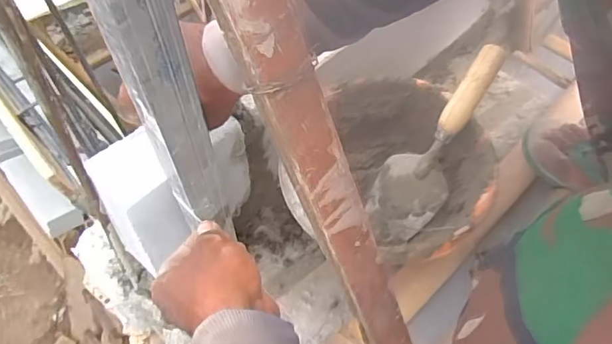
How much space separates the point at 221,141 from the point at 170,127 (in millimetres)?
165

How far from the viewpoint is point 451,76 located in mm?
872

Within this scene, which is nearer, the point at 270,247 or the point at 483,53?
the point at 483,53

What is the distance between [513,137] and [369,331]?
52.6cm

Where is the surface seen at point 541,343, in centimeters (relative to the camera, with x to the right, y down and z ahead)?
(9.3, 6.7, 19.1)

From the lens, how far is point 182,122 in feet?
1.217

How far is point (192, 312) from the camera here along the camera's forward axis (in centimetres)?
36.6

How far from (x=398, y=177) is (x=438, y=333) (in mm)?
208

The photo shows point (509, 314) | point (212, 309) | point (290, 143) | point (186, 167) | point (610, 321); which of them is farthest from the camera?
point (186, 167)

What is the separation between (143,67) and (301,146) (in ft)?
0.353

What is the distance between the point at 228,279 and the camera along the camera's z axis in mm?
370

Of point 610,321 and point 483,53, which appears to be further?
point 483,53

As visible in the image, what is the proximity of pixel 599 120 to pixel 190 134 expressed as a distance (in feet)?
1.743

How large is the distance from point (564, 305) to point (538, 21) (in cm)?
127.6

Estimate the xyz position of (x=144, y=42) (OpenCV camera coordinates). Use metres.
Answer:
(-0.094, -0.076, 0.296)

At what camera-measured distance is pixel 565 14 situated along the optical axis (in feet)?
1.726

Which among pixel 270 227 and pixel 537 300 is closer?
pixel 537 300

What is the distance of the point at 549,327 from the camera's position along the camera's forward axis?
191 millimetres

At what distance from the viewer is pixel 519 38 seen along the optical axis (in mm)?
1282

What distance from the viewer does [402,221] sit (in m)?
0.635

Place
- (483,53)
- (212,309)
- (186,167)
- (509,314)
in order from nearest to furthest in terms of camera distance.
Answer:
(509,314)
(212,309)
(186,167)
(483,53)

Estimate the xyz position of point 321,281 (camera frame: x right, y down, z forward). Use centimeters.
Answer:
(2.3, 14.7, 68.1)

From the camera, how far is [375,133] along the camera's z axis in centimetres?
69.2
